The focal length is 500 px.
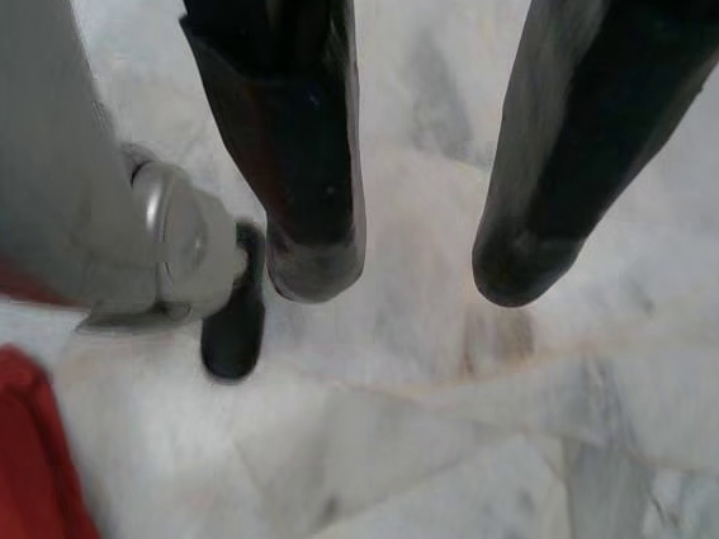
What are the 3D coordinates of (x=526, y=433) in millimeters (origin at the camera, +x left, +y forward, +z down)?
(-201, 584, 196)

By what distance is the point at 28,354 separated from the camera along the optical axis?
585 millimetres

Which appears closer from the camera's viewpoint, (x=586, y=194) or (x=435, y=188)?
(x=586, y=194)

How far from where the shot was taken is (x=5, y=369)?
0.55 m

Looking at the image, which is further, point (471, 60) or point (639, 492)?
point (471, 60)

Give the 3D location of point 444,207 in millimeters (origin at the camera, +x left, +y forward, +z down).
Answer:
(-108, 632, -78)

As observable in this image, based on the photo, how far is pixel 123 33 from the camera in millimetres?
669

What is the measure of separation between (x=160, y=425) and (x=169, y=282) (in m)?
0.37

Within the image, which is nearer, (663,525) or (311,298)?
(311,298)

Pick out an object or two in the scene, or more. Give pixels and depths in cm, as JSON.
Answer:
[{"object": "red pillow", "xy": [20, 485], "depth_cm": 48.5}]

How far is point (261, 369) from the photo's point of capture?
1.933 ft

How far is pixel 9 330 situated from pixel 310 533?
42.2 centimetres

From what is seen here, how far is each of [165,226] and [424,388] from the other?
0.41 meters

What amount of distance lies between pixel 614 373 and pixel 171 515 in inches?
21.60

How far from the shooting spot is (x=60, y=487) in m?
0.52

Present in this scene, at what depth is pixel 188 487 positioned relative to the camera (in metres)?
0.56

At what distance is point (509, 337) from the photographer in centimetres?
60.5

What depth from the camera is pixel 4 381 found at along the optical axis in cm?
53.4
